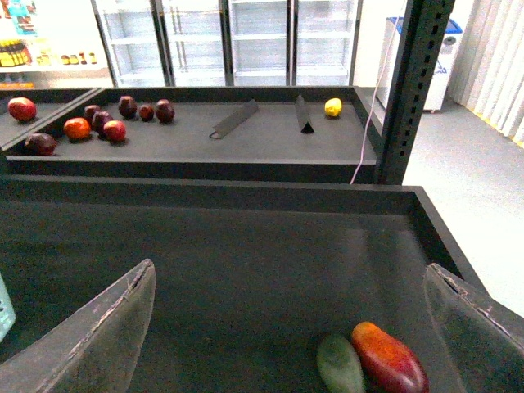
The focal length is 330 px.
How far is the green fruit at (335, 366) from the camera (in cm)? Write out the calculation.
Physical span ≈ 5.6 cm
Opposite edges: (319, 371), (359, 361)
Apparent span = √((359 - 319)² + (371 - 361)²) = 41 px
Depth = focal length · physical span / apparent span = 330 · 5.6 / 41 = 45.1 cm
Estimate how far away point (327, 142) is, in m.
1.14
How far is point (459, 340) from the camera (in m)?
0.08
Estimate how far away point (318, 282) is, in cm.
62.3
